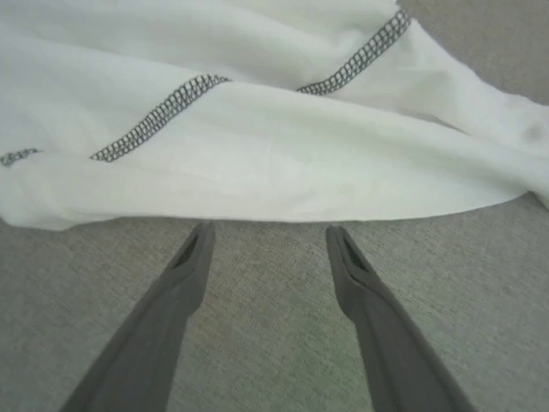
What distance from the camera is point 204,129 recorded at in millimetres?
126

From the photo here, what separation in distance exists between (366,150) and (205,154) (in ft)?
0.248

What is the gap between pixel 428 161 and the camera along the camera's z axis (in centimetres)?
13.6

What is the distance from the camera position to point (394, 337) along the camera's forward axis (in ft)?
0.218

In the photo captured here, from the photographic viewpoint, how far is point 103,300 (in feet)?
0.347

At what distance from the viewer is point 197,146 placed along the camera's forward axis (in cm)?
12.7

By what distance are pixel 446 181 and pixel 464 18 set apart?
0.114 m

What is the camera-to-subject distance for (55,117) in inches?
4.75

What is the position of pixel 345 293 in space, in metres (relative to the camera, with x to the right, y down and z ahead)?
(0.021, 0.026, 0.085)

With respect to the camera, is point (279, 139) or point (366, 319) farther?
point (279, 139)

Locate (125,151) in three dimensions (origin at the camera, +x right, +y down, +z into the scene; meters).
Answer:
(-0.068, -0.025, 0.124)

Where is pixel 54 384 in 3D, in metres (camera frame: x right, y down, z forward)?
(-0.081, 0.066, 0.096)

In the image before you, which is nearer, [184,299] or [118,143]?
[184,299]

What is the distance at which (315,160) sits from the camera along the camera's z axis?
0.136 meters

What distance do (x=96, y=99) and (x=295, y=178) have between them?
9.7 cm

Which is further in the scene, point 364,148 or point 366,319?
point 364,148

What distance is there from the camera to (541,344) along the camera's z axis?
0.124 meters

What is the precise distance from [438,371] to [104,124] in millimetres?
146

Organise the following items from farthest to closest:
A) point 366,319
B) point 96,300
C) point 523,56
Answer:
point 523,56
point 96,300
point 366,319

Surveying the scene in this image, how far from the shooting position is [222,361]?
0.106m

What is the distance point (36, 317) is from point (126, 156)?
2.95 inches

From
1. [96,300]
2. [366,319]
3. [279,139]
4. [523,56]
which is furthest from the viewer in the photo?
[523,56]
